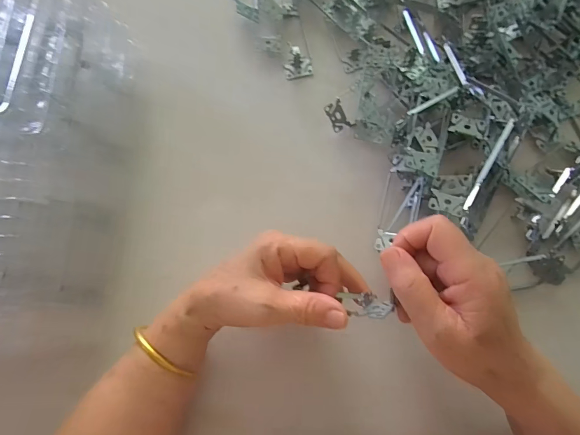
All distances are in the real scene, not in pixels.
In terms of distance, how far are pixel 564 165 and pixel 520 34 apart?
6.11 inches

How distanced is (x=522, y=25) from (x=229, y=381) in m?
0.497

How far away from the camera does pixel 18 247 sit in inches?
10.29

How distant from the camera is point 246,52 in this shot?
397 mm

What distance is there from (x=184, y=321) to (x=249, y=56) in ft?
1.017

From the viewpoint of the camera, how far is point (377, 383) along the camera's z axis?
333mm

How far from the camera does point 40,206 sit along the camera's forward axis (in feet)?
0.900

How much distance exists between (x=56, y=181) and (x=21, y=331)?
131 millimetres

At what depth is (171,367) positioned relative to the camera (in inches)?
10.66

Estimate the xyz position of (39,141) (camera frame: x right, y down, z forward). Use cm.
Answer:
(-19.8, -6.0, 26.7)

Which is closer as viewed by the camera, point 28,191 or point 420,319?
point 420,319

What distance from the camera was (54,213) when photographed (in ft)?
0.949

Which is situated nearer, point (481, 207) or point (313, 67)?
point (481, 207)

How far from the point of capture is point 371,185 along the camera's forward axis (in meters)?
0.370

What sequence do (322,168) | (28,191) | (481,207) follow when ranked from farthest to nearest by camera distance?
1. (322,168)
2. (481,207)
3. (28,191)

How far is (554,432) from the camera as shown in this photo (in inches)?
8.73

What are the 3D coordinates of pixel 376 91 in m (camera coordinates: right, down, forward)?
(0.098, -0.141, 0.363)

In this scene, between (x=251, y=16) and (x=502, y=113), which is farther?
(x=251, y=16)

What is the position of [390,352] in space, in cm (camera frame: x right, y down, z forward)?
(10.6, 14.1, 33.9)

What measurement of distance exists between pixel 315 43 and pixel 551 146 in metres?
0.292

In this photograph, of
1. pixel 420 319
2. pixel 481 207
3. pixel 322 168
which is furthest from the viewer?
pixel 322 168

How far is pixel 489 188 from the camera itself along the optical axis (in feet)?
1.110

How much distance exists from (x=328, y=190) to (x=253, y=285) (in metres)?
0.182
